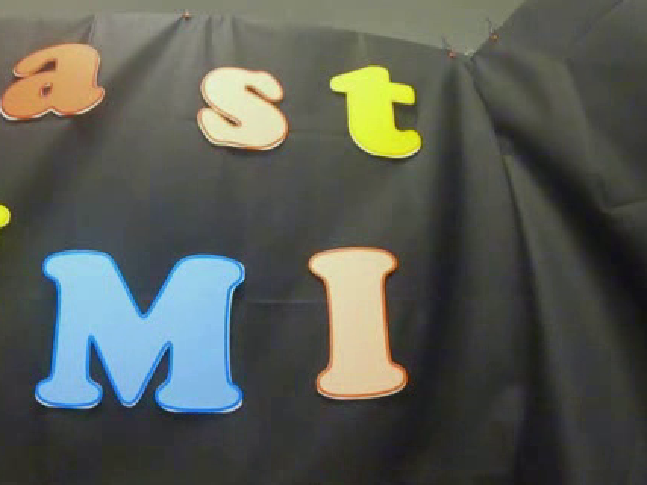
point (129, 184) ↔ point (37, 344) distance (inches):
14.5
depth diff point (371, 240) - point (52, 378) (inches):
11.1
point (185, 115) z distance from camera (inches):
36.8
depth offset point (68, 38) relative to point (37, 344) (inches):
10.4
range offset point (153, 65) behind point (129, 184) (inches):
5.6
